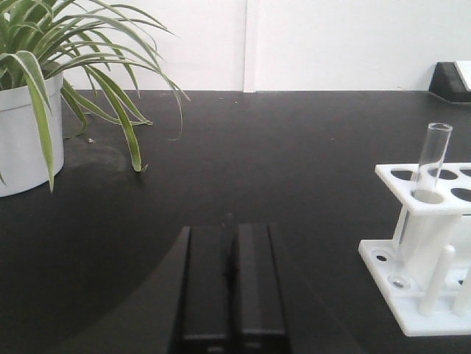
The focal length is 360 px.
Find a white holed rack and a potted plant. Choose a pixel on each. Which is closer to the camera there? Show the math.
White holed rack: pixel (432, 306), depth ~ 28.4 cm
Potted plant: pixel (49, 37), depth ~ 40.2 cm
Compare the depths: 28.4 < 40.2
Answer: white holed rack
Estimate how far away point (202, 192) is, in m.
0.450
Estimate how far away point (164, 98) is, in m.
0.769
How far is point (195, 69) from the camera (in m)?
0.813
